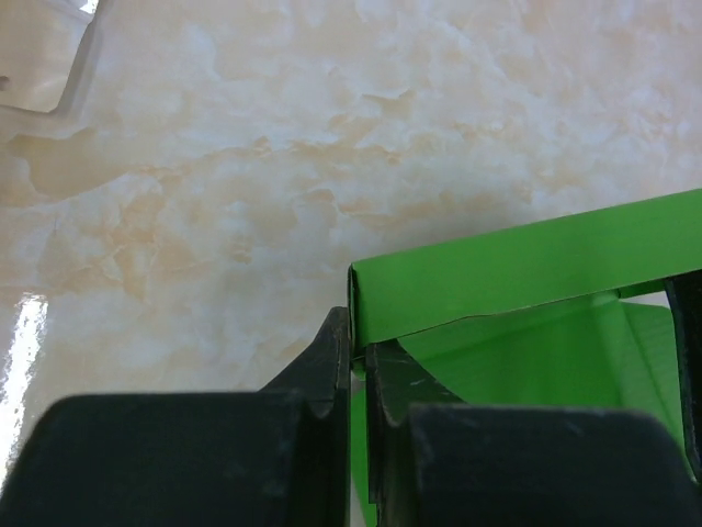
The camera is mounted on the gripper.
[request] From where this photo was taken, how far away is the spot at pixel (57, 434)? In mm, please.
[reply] 32 millimetres
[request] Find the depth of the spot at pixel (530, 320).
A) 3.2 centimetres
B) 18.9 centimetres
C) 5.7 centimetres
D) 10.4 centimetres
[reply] B)
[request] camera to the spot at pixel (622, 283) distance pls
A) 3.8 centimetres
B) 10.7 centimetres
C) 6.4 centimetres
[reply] B)
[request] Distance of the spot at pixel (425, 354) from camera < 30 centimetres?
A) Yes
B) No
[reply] A)
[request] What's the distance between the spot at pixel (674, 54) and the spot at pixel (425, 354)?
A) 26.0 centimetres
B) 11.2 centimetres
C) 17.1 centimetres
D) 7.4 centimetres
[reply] A)
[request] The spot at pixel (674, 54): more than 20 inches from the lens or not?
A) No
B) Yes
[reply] A)
